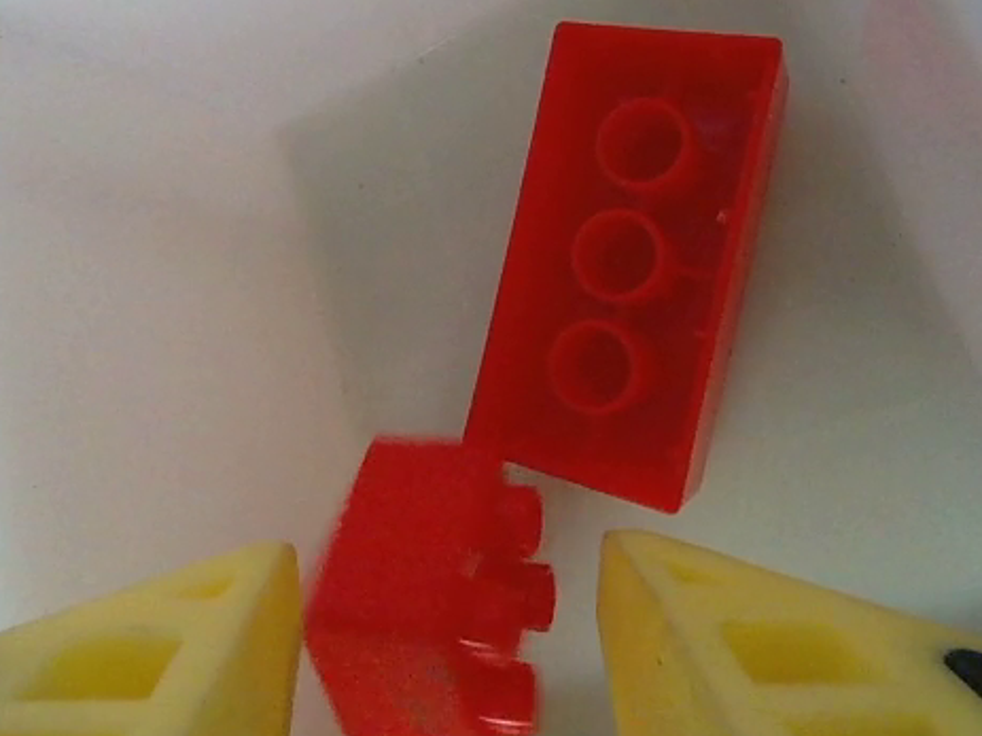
Sorting the larger red brick at x=628, y=261 and the small red brick at x=427, y=590 by pixel x in descending order, which comes first, the larger red brick at x=628, y=261 or the small red brick at x=427, y=590?
The larger red brick.
Explaining to a person looking back at the camera: is the small red brick at x=427, y=590 on their left or right relative to the larger red brick at x=628, y=261?
Right.
